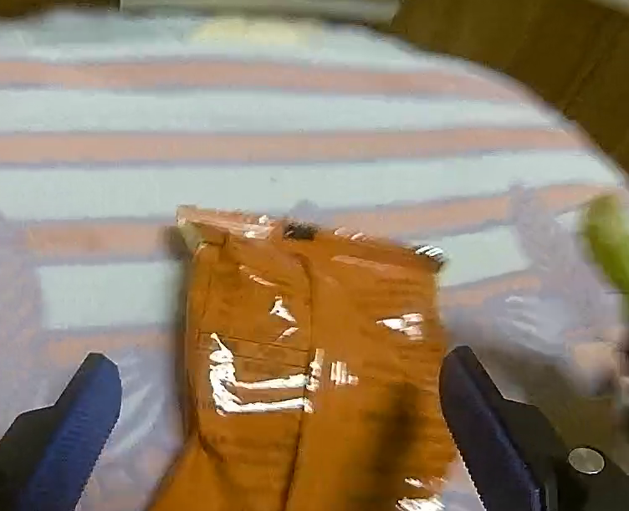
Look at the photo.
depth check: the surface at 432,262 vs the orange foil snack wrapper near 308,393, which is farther The surface at 432,262.
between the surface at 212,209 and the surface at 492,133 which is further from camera The surface at 492,133.
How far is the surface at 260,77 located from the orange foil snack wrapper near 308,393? About 13.0 cm.
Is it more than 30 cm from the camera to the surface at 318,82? No.
